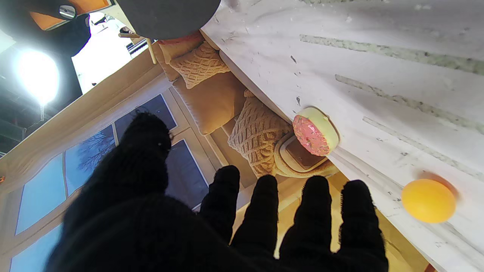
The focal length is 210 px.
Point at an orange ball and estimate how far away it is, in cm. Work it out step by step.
Position in the image: (428, 200)
Edges: (419, 220), (438, 181)
Apparent span = √((438 - 419)² + (220 - 181)²) = 43 px
Real span ≈ 3.9 cm
Depth = focal length · real span / apparent span = 210 · 3.9 / 43 = 19.0 cm
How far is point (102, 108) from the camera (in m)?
0.867
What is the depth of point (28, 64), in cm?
297.6
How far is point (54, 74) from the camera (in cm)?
329.5
